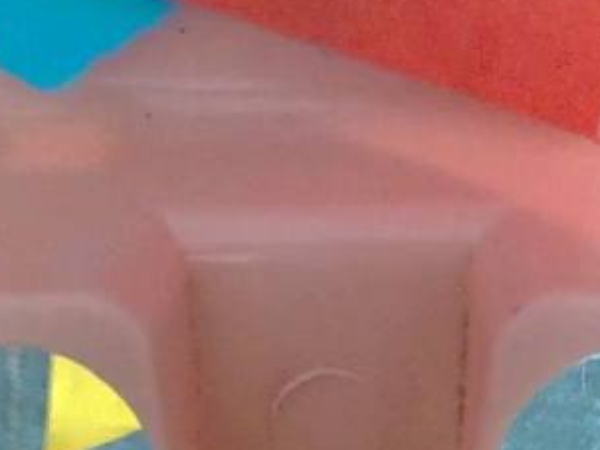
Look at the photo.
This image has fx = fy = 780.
> What's the camera's distance to the point at (137, 96)? Measure in centimetres.
In camera coordinates, the point at (137, 96) has a depth of 7.6 cm.
> From where this photo was taken, how far away is the point at (355, 365)? Measure in centimetres.
The point at (355, 365) lies at roughly 6.5 cm from the camera.
> Quick one: depth of the point at (446, 149)? Measure in centimetres.
The scene depth at the point at (446, 149) is 7.0 cm.
> Distance from the point at (117, 181) to the point at (355, 365)? Measure in centimetres.
A string stretched from the point at (355, 365) to the point at (117, 181) would measure 2.6 cm.
